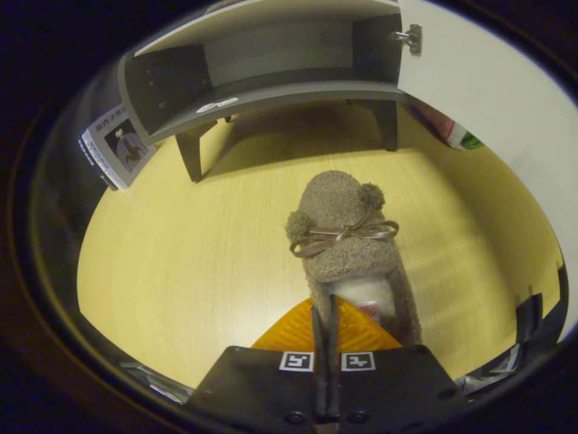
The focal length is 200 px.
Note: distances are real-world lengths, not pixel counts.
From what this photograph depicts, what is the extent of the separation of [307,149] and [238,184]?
0.131m

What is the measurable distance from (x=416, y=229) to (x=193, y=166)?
0.347m

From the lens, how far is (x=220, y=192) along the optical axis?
0.290 metres

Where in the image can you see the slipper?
(346,241)

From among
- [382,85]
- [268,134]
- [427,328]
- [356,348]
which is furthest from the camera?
[268,134]

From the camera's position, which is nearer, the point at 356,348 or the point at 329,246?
the point at 356,348

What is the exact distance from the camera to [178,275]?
0.222m

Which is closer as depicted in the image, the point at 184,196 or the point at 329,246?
the point at 329,246

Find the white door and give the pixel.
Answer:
(499, 120)

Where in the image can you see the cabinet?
(275, 78)

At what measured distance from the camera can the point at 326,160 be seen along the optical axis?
0.288 meters

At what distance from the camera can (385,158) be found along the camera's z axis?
0.271 meters

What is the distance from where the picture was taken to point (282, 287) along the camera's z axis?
191 mm

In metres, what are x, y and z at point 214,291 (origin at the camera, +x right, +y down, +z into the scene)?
(-0.090, 0.095, 0.202)

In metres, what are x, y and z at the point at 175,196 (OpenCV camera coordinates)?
(-0.206, -0.042, 0.311)

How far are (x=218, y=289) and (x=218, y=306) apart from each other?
0.91 inches

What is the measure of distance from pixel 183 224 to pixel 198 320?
0.514ft

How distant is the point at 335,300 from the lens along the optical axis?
130 mm

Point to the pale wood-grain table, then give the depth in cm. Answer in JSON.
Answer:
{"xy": [179, 259], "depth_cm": 23.5}

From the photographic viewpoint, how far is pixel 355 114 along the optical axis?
0.368m

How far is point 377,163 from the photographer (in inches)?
10.54
